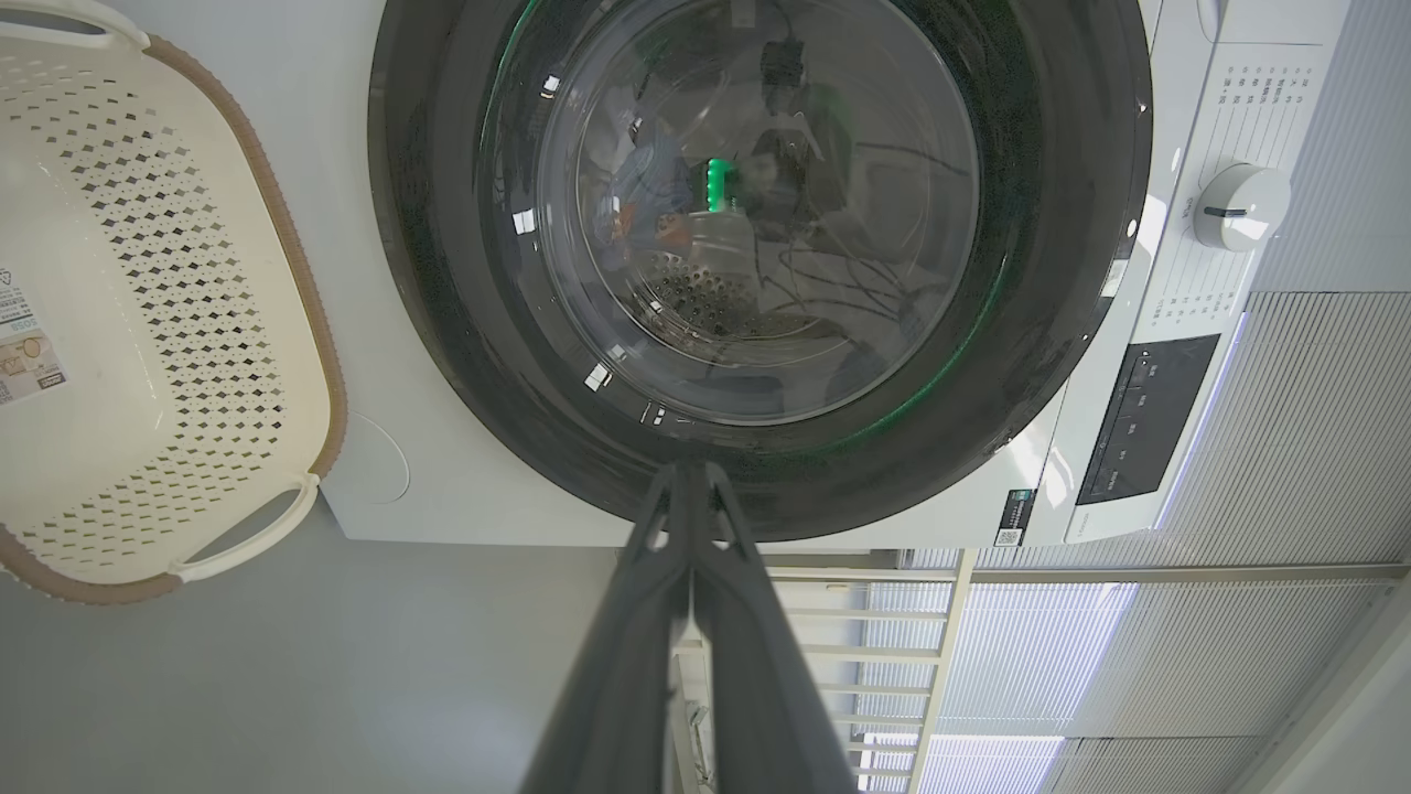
Planning a pinch grasp on the control knob: how wide is it? Reply in plain English.
That'd be about 45 mm.
Tell me the distance from the viewpoint to the control knob. Reply in plain English.
286 mm from the camera.
